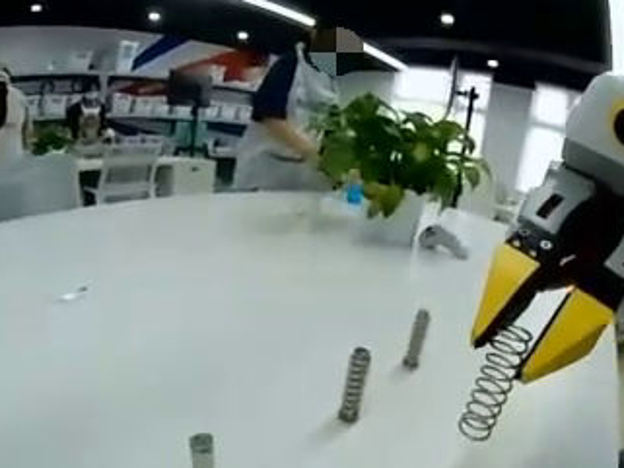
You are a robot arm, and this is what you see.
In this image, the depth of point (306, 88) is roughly 1482 mm.
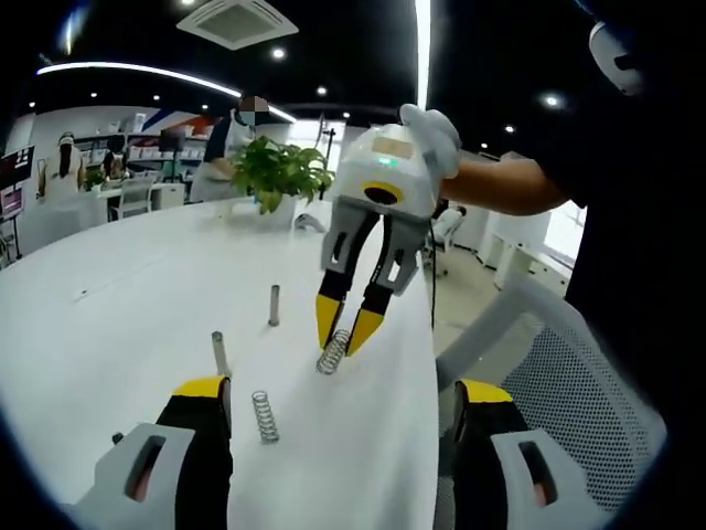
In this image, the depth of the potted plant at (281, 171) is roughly 684 mm.
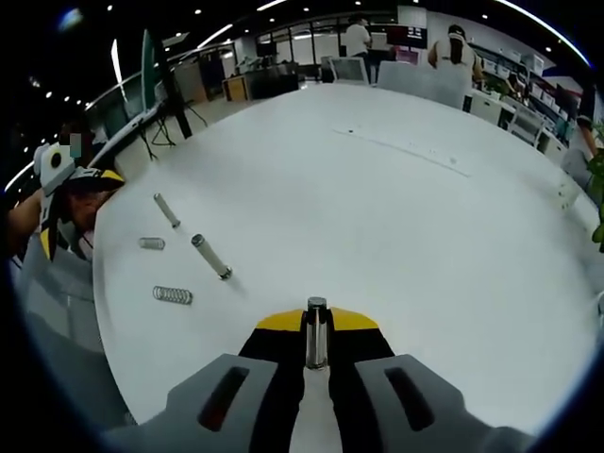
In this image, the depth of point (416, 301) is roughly 149 mm.
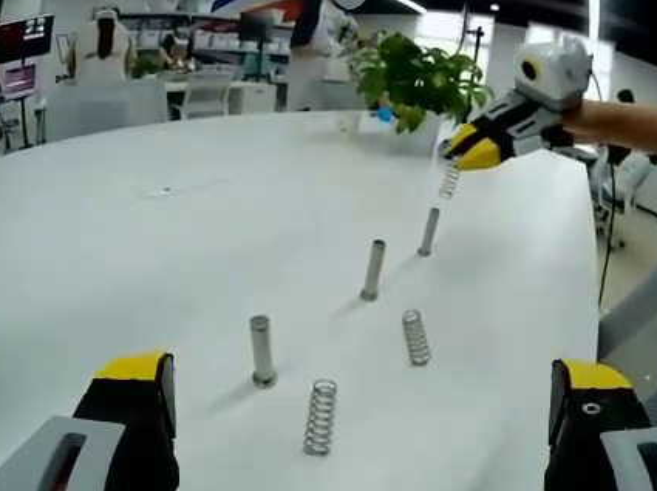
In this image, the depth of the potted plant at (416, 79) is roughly 731 mm.
